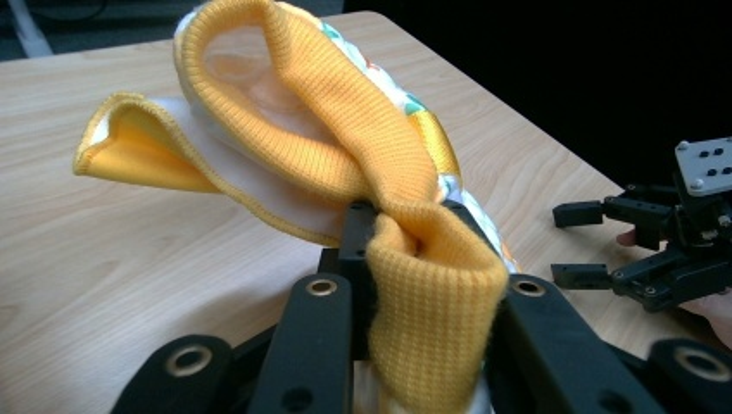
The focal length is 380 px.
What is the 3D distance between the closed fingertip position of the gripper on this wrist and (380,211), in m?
0.02

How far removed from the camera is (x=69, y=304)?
21.3 cm

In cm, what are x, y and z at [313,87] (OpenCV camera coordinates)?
(-1.5, -3.3, 10.3)

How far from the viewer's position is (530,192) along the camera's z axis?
1.260ft

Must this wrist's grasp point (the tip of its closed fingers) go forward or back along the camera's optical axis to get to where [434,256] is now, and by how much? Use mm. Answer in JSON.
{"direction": "back", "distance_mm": 27}

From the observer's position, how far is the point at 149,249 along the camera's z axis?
0.24 m

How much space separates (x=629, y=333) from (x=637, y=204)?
0.11 meters

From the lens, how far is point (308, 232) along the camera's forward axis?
0.13 m

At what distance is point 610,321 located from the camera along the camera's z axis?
0.995 feet

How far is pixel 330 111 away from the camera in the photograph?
0.10 metres

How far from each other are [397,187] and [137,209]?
234mm

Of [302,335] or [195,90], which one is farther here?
[195,90]

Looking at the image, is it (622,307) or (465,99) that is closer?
(622,307)

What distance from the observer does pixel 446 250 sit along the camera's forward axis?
83mm

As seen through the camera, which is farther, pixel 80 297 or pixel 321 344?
pixel 80 297

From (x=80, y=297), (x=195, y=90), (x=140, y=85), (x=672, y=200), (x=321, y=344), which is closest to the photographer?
(x=321, y=344)

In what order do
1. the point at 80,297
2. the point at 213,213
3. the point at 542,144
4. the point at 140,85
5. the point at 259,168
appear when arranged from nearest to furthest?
the point at 259,168
the point at 80,297
the point at 213,213
the point at 140,85
the point at 542,144

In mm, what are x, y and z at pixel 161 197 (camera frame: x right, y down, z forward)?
(-149, -7, 272)

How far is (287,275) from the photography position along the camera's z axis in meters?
0.26

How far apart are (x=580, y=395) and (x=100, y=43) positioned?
1.79 metres

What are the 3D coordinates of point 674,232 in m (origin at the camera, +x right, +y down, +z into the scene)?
(0.237, 0.019, 0.286)

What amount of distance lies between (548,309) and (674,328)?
1.143ft

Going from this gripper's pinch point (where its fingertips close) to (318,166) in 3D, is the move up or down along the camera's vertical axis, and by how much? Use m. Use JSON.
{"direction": "up", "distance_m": 0.019}

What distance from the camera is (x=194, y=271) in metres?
0.24

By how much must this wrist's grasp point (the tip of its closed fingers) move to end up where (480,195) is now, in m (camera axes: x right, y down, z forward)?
(0.101, -0.019, 0.247)

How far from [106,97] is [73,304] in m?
0.19

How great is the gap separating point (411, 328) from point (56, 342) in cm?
22.2
